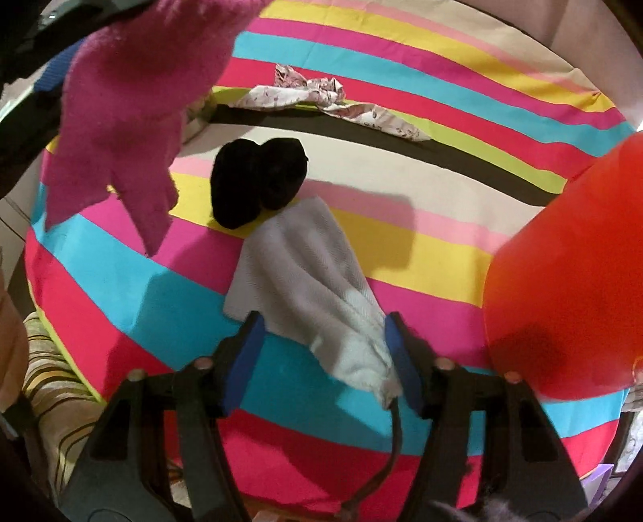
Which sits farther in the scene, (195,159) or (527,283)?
(195,159)

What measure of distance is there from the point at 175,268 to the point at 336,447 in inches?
6.42

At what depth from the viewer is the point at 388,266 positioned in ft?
0.529

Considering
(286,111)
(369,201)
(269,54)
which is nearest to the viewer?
(369,201)

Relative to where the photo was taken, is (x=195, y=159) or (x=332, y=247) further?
(x=195, y=159)

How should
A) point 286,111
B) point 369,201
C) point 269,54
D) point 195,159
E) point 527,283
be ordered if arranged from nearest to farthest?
point 527,283 < point 369,201 < point 195,159 < point 286,111 < point 269,54

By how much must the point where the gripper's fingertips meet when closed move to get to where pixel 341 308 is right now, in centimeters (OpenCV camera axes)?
(0.9, -0.5, 0.7)

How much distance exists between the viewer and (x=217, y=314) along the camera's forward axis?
14.6 centimetres

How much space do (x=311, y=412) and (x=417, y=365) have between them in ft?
0.258

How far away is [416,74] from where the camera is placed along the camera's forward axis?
0.290 m

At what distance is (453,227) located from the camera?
0.176 metres

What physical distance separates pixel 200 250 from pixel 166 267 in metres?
0.031

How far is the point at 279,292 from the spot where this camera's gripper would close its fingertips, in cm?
3.5

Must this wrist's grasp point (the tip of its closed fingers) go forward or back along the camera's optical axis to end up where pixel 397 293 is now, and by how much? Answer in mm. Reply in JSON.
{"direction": "forward", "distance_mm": 23}

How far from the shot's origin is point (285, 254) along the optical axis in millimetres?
152

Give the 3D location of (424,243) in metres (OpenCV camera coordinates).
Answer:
(0.073, -0.006, 0.170)

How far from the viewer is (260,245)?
0.154 meters

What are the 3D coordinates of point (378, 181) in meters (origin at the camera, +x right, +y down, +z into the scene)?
(0.045, -0.058, 0.196)

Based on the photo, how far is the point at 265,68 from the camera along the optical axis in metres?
0.292

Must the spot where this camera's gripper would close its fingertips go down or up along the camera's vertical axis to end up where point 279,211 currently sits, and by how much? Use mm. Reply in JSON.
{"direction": "up", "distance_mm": 66}

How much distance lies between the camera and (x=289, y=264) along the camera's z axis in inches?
5.86

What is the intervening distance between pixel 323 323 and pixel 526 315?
11.5 centimetres

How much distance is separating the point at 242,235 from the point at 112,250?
0.455 feet

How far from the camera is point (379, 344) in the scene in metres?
0.128

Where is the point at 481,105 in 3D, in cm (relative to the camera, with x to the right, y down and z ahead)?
(24.1, -22.4, 27.2)

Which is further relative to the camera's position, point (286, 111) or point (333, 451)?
point (286, 111)

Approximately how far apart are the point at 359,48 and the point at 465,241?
342 millimetres
